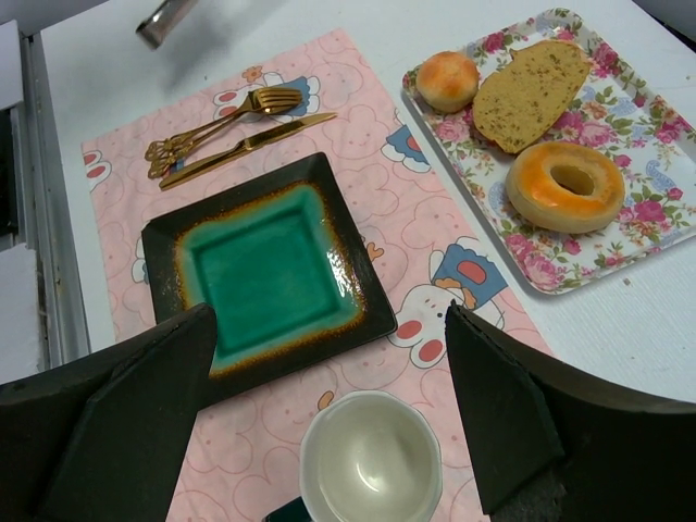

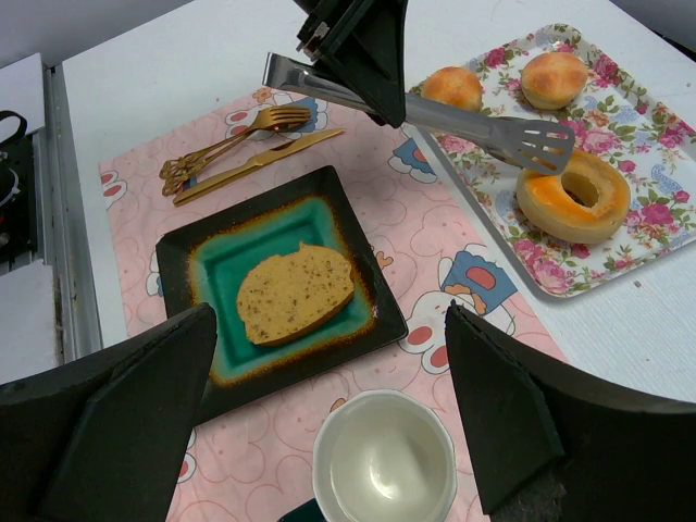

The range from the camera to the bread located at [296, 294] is 388 millimetres.
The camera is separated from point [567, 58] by 438 millimetres.
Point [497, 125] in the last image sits 364 millimetres from the camera.
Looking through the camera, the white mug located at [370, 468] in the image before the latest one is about 269 millimetres away.
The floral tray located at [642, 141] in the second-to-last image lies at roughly 411 millimetres from the camera.
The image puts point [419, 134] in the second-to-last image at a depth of 459 millimetres.
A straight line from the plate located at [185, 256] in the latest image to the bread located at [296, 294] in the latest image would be 140 millimetres long.
